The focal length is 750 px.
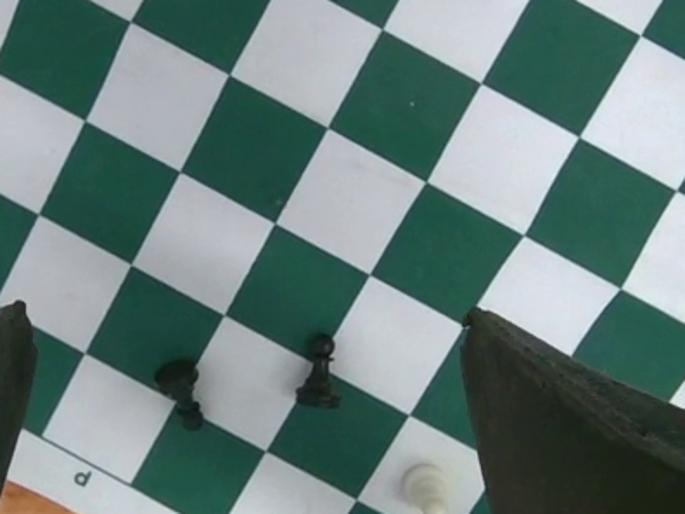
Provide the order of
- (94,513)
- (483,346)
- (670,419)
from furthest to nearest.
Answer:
(94,513) → (483,346) → (670,419)

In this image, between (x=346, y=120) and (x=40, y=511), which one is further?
(x=40, y=511)

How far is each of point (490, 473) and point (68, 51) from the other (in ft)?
0.630

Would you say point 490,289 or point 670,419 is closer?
point 670,419

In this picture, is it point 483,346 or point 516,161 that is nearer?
point 483,346

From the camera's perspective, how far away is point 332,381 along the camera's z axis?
265 mm

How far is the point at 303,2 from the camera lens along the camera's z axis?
0.244m

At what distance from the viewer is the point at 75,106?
0.246m

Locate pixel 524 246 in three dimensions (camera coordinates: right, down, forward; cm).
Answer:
(6.0, -0.4, 26.1)

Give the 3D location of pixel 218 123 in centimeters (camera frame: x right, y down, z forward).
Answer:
(-4.2, -4.5, 24.9)

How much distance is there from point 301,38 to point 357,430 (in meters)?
0.137

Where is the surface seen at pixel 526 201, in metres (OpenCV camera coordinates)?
(0.061, -0.019, 0.258)

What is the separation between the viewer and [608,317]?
266mm

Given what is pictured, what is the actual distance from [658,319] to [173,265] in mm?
166

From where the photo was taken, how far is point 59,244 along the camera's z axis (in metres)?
0.254

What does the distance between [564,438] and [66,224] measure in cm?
19.6

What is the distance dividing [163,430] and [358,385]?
7.2 centimetres

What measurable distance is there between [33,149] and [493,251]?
0.161m

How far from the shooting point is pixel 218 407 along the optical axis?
10.47 inches

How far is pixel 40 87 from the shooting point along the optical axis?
9.62 inches

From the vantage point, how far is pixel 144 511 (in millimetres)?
272

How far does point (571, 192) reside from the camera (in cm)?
25.8

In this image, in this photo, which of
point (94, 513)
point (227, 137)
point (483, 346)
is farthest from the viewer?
point (94, 513)
